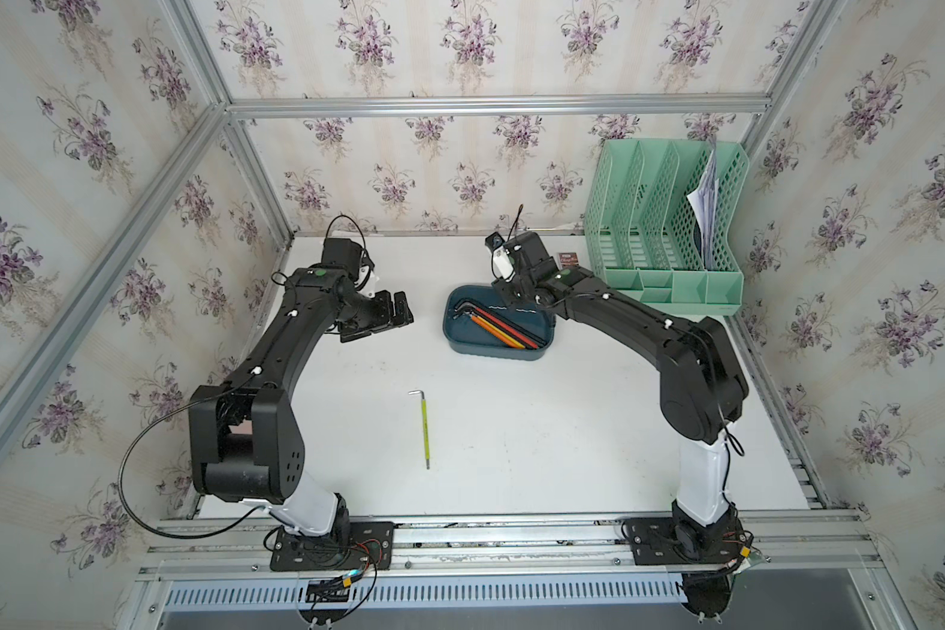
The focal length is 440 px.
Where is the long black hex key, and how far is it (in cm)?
(465, 300), 104.9 cm
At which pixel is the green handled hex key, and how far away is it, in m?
(426, 434), 0.869 m
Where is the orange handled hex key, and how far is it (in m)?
(497, 335), 1.007 m
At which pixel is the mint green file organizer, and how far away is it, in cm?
(667, 223), 124.8 cm
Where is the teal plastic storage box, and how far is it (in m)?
(467, 337), 1.062 m
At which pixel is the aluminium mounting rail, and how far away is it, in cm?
(570, 546), 75.8 cm
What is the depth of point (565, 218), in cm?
124.7
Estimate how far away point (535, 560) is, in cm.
73.8
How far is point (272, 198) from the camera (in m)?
1.148
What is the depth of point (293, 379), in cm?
51.0
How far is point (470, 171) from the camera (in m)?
1.139
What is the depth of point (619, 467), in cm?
84.1
